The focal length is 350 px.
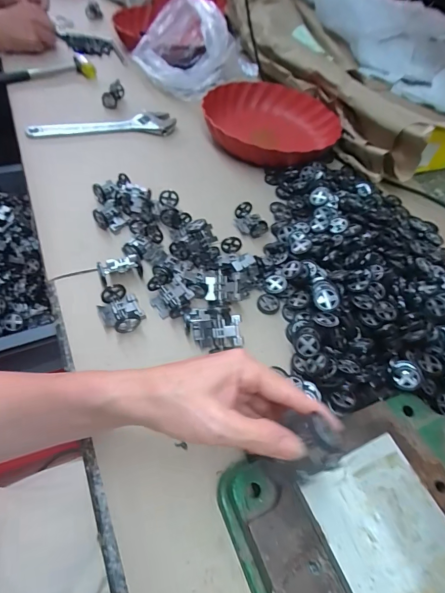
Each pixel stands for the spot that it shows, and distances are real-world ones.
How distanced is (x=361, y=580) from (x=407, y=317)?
0.806 feet

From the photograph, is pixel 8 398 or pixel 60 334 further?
pixel 60 334

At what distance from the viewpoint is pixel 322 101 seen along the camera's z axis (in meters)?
0.657

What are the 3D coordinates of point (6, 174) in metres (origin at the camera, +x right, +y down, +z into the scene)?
(-0.413, -0.234, 0.667)

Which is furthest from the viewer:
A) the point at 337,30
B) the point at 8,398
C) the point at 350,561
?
the point at 337,30

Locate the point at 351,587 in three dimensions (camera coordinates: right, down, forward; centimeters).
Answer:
(8.4, 19.0, 22.7)

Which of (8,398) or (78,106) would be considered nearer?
(8,398)

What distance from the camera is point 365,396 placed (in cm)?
33.7

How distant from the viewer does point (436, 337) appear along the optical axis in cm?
36.5

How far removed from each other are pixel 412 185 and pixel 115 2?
1.026m

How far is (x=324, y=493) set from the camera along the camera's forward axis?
0.257 metres

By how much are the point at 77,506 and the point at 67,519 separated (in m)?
0.014

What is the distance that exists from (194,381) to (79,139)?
52.0cm

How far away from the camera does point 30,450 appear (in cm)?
28.1

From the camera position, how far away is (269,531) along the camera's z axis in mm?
249

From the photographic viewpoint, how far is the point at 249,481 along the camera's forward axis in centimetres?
27.9

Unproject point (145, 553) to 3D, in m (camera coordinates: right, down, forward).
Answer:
(-0.058, 0.195, 0.264)

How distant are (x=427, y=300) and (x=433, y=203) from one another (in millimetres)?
300

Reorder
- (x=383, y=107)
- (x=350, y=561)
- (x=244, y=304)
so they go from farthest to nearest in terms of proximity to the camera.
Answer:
(x=383, y=107), (x=244, y=304), (x=350, y=561)

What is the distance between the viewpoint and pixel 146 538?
0.270 m

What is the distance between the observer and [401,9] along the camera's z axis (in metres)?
0.792

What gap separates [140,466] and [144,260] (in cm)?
23.2

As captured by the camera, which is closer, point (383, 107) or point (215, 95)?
point (383, 107)
